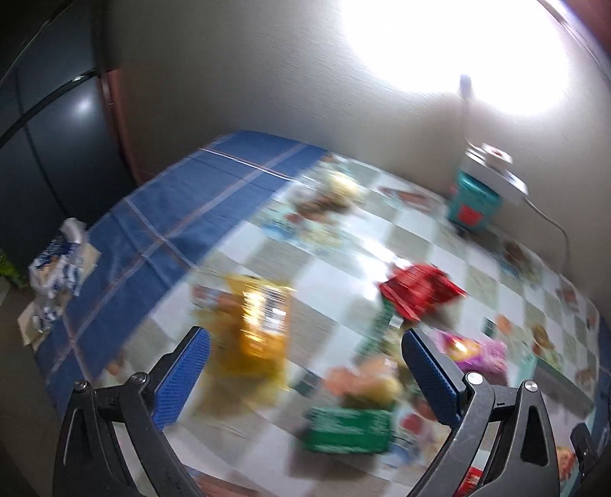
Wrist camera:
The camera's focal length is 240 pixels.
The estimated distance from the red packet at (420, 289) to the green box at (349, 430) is 6 in.
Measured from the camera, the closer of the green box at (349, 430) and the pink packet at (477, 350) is the green box.
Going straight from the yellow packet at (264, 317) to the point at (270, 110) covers 19 in.
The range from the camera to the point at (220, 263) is 11 in.
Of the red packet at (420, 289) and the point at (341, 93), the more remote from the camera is the point at (341, 93).
